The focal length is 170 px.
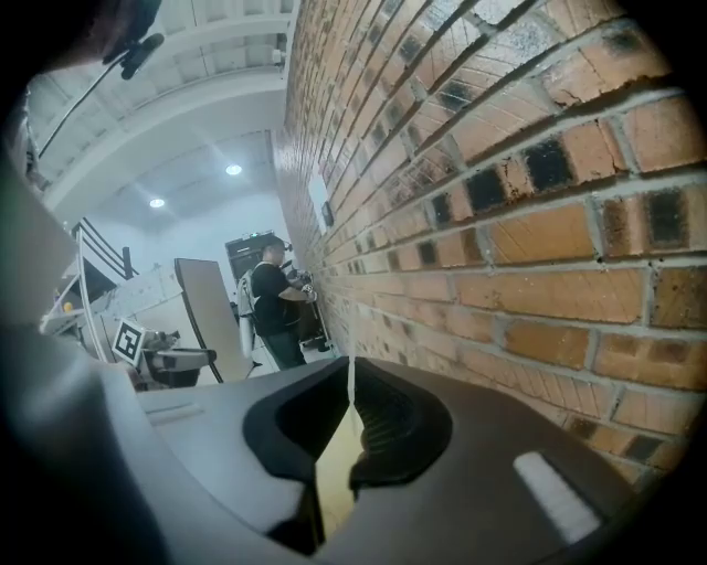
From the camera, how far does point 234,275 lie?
16.472 feet

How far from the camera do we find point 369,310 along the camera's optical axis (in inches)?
23.84

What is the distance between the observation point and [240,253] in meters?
5.085

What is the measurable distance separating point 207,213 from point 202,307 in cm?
452.4

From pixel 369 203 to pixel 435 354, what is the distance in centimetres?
37.6

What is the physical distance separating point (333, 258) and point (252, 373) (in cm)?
250.9

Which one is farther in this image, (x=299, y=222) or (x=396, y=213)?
(x=299, y=222)

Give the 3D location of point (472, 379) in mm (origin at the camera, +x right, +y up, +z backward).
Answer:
(210, -181, -233)

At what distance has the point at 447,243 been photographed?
0.223 meters

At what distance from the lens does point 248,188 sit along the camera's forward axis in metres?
4.712

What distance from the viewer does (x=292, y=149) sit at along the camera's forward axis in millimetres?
1020

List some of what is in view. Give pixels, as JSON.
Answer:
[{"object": "card", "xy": [351, 374]}]

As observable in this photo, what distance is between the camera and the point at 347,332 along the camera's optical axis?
3.709ft

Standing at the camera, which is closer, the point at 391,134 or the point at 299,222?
the point at 391,134

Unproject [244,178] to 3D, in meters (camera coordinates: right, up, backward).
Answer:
(-3.745, 3.407, -4.583)

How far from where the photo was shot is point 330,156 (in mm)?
485

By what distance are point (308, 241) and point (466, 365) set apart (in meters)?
1.433

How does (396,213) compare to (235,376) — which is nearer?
(396,213)
